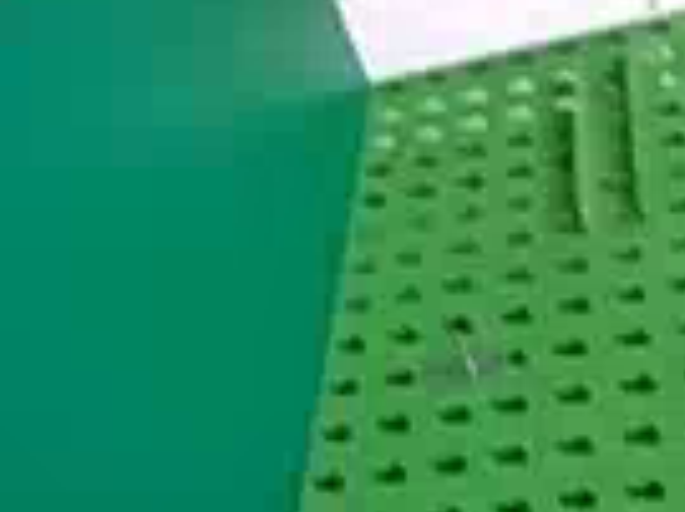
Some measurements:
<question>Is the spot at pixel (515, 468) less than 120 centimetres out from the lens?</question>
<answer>Yes.</answer>
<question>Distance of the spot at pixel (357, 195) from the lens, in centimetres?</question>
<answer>Close to 114.3 centimetres.</answer>
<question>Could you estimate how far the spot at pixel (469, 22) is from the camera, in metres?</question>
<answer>The spot at pixel (469, 22) sits about 1.552 metres away.</answer>
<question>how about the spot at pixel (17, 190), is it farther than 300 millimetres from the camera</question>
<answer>Yes.</answer>
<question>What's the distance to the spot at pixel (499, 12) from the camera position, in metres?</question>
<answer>1.547 metres or so.</answer>
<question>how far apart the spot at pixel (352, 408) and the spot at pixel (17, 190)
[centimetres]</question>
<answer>About 38.2 centimetres.</answer>
